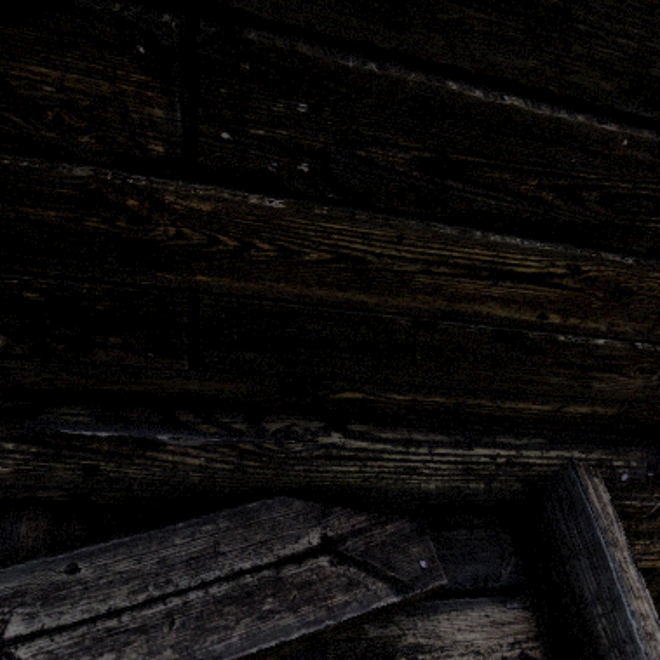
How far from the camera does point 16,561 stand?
160 cm

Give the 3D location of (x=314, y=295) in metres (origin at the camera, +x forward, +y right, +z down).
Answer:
(1.43, -0.03, -0.08)

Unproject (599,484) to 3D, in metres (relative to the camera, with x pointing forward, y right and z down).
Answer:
(1.92, 1.02, 0.58)

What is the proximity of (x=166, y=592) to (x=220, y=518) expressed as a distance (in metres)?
0.23

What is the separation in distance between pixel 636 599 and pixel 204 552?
1.37 meters

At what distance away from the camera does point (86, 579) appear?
4.87ft

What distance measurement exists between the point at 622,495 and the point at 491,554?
24.4 inches

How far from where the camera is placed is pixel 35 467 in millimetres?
1663

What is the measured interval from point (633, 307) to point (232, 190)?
3.68 ft

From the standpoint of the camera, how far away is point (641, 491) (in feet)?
6.65

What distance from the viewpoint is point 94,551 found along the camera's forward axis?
1.53 meters

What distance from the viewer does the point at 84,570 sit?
4.91 feet

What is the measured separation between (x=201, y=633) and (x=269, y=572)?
22cm

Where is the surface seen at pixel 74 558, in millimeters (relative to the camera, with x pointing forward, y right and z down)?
(1519, -669, 614)

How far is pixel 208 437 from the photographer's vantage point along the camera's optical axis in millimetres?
1719

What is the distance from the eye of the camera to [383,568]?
58.0 inches

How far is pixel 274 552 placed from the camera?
1.51m

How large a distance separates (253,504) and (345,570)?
1.09 ft
